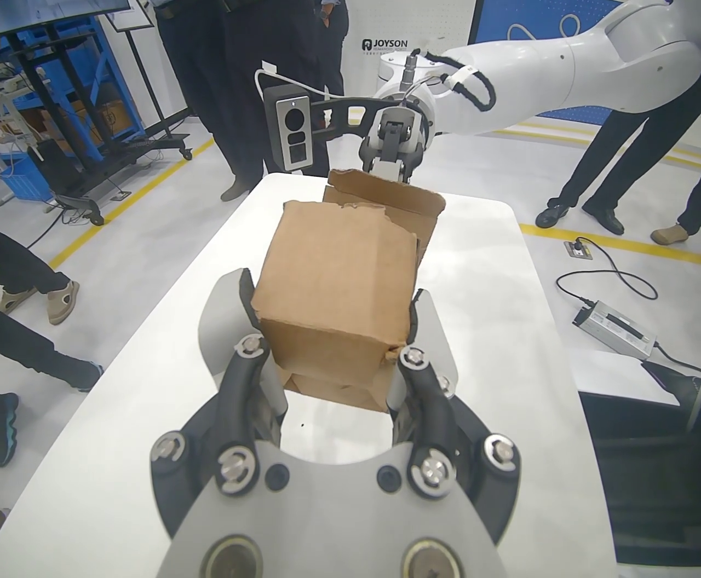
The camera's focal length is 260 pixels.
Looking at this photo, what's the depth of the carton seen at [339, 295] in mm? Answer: Somewhere near 104 millimeters.
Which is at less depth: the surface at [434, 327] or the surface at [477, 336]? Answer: The surface at [434, 327].
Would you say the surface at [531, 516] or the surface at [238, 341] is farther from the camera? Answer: I'd go with the surface at [531, 516].
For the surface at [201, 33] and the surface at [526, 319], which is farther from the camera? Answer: That's the surface at [201, 33].
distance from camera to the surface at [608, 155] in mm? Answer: That's 1168 millimeters.
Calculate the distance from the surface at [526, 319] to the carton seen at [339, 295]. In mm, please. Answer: Looks like 403 millimeters.
